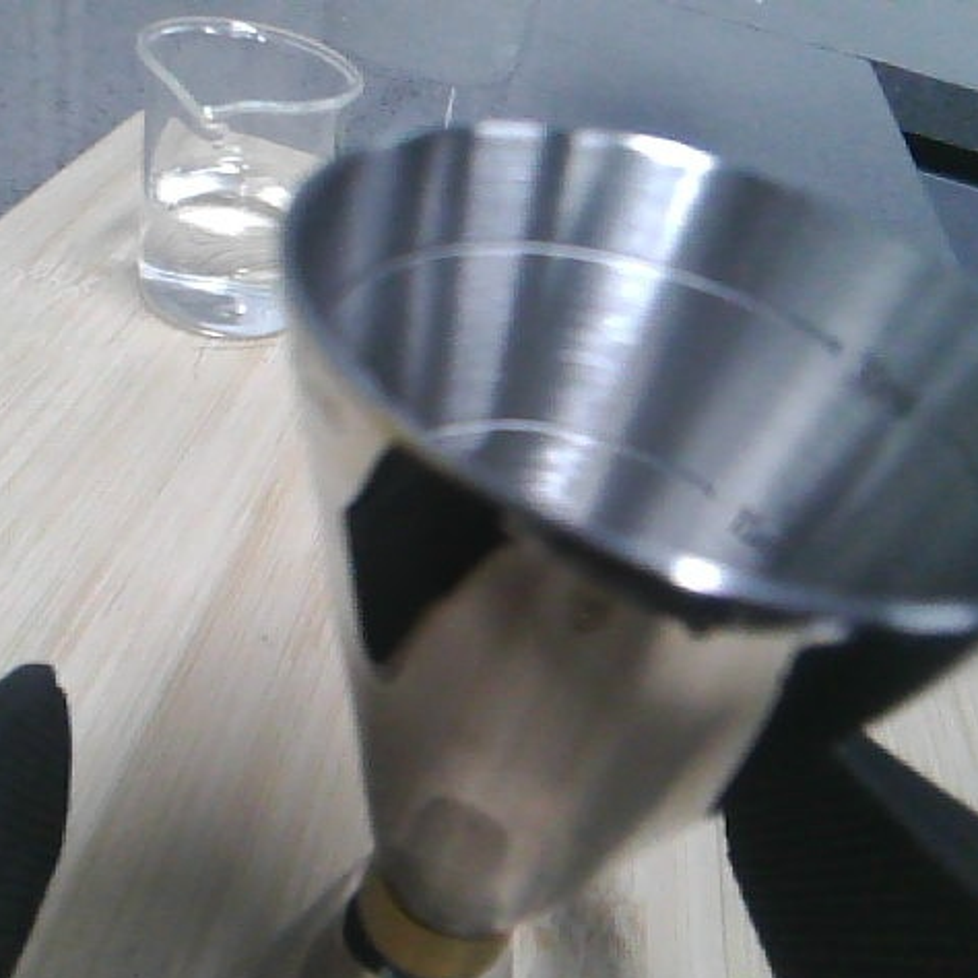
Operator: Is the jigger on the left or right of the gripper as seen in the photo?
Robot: right
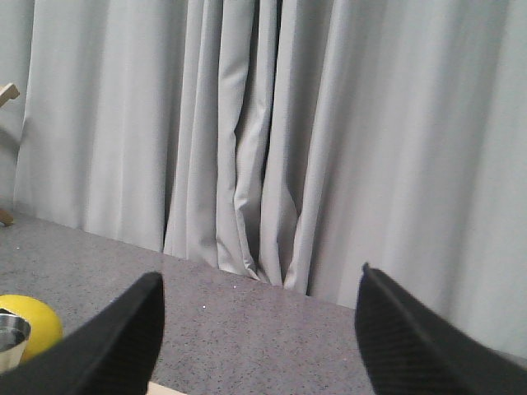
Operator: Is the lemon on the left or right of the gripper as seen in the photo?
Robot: left
